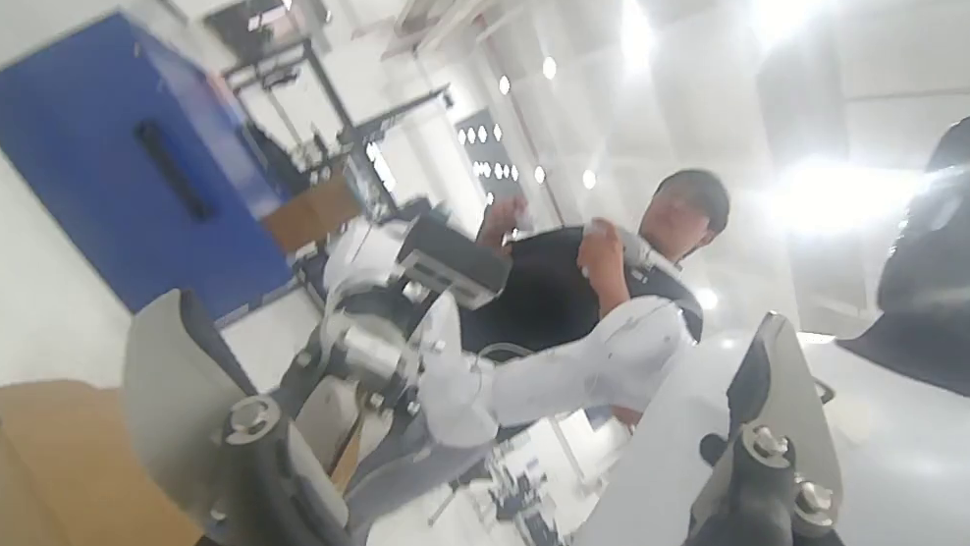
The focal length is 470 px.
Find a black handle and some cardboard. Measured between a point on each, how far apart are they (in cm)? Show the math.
Black handle: at (148, 133), depth ≈ 58.2 cm
Cardboard: at (323, 208), depth ≈ 83.4 cm
Difference in the image plane ≈ 13.8 cm
Depth difference = 83.4 - 58.2 = 25.2 cm
Total distance = sqrt(difference in the image plane^2 + depth difference^2) = sqrt(13.8^2 + 25.2^2) = 28.7 cm
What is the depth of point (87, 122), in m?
0.549
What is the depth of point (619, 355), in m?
0.600
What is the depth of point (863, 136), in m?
4.289
